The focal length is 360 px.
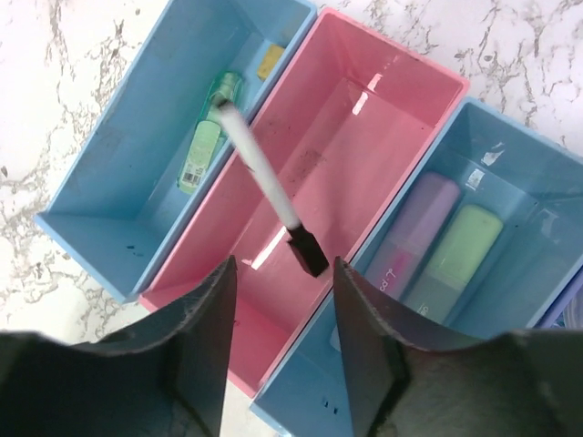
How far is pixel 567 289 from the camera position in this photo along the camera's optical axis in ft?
0.46

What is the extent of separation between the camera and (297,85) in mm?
182

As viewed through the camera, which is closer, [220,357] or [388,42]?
[220,357]

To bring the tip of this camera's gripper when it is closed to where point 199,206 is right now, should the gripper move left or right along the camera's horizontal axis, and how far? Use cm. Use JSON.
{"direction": "left", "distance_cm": 4.3}

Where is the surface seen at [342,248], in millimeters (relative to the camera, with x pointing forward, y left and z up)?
(225, -33, -18)

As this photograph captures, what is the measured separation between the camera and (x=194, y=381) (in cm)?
8.3

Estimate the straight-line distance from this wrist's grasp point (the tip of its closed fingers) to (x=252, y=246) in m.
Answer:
0.09

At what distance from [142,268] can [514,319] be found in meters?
0.19

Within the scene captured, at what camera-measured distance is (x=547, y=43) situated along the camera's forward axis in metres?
0.20

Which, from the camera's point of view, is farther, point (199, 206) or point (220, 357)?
point (199, 206)

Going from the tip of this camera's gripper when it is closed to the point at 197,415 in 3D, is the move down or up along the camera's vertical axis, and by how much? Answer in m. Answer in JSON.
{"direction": "down", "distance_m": 0.026}

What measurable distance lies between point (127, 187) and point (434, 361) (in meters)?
0.23

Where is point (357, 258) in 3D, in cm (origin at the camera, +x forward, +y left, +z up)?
(15.7, -3.0, -1.7)

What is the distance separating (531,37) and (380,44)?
0.12 m

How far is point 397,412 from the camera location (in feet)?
0.22

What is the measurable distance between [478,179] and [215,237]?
0.16 metres

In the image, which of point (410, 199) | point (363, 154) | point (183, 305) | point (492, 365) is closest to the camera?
point (492, 365)

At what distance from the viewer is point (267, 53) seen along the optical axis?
0.23m

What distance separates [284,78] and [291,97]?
0.70 inches

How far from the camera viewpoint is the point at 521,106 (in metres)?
0.21

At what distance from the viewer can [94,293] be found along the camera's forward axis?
269 mm

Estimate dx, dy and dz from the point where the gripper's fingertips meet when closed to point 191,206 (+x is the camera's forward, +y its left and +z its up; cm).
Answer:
(2.5, 4.6, 2.7)

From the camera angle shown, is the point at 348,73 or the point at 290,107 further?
the point at 348,73

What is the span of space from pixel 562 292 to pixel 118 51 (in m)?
0.31

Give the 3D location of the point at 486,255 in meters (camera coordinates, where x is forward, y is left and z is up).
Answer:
(0.204, -0.113, -0.021)

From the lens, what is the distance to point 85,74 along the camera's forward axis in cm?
27.4

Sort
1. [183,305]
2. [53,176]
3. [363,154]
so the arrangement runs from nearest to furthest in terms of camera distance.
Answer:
[183,305]
[363,154]
[53,176]
